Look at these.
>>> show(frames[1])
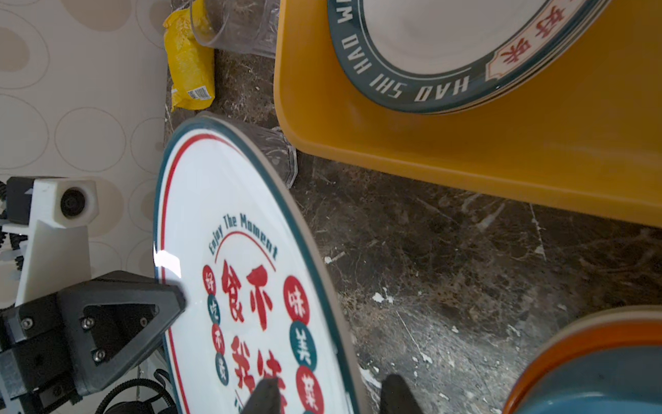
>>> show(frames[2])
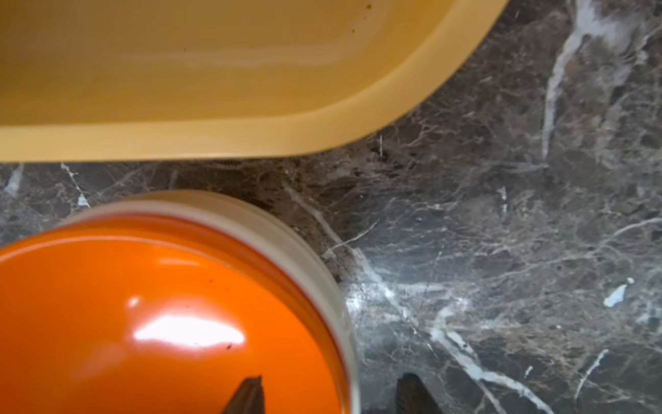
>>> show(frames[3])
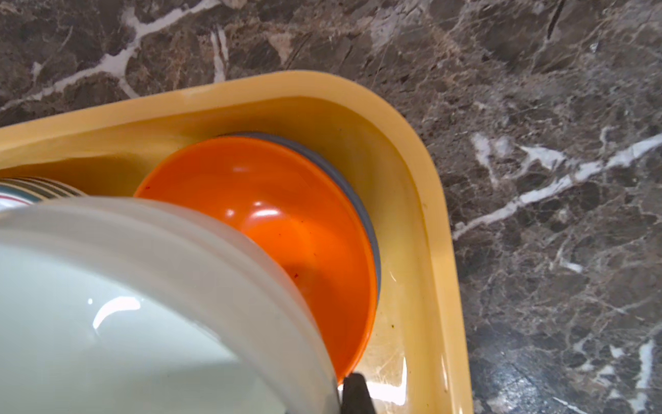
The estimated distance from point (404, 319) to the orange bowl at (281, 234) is 8.4 cm.
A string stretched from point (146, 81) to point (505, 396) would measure 26.9 cm.
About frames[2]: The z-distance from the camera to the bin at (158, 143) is 7.4 cm.
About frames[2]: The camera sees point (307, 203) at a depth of 15.1 cm.
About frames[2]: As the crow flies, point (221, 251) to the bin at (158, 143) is 2.7 cm.
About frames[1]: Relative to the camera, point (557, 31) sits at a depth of 15.8 cm.
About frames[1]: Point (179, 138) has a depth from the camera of 16.3 cm.
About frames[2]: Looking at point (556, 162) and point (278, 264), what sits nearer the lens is point (278, 264).
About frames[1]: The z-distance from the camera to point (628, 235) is 17.9 cm.
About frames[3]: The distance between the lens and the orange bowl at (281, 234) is 17.2 cm.
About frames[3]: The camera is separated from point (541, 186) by 17.2 cm.
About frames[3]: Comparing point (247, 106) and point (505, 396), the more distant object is point (505, 396).
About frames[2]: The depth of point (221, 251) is 8.2 cm.
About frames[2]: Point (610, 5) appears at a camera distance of 12.0 cm.
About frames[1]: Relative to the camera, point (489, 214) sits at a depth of 22.7 cm.
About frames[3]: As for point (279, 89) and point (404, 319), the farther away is point (404, 319).
